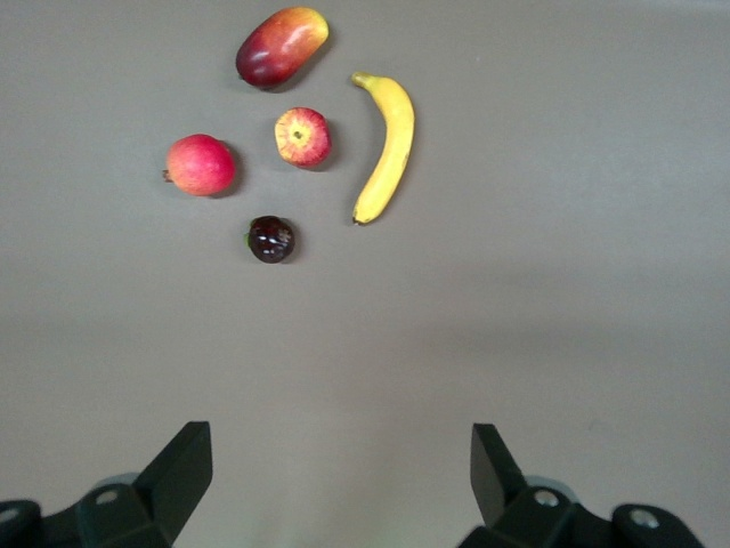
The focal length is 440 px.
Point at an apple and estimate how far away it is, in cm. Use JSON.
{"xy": [301, 136], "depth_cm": 52.0}
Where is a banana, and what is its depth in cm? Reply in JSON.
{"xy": [387, 143], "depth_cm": 55.1}
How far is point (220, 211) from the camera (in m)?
0.598
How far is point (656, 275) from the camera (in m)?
0.595
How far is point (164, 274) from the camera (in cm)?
61.0
